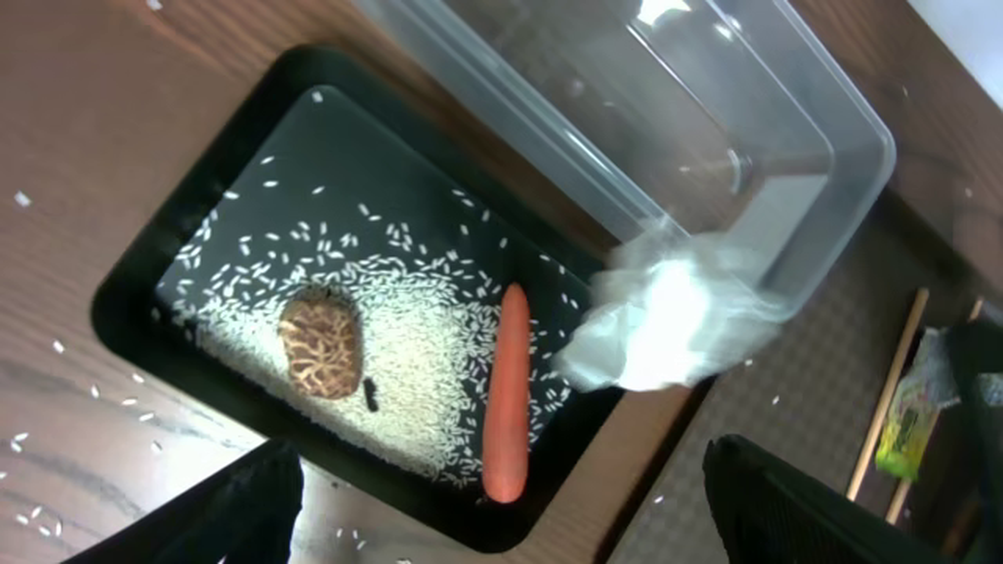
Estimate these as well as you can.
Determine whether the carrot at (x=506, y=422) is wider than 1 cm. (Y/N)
Y
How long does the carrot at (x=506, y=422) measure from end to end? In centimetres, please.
13.6
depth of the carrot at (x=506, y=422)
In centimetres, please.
32.0
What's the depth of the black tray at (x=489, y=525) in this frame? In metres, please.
0.333
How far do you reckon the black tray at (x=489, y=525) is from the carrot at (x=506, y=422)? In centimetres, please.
7.4
